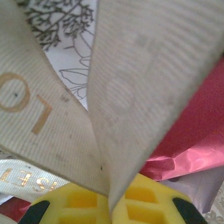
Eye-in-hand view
The ribbon near <3, 92> within 40 mm of the fingers' ends? Return a boolean.
false
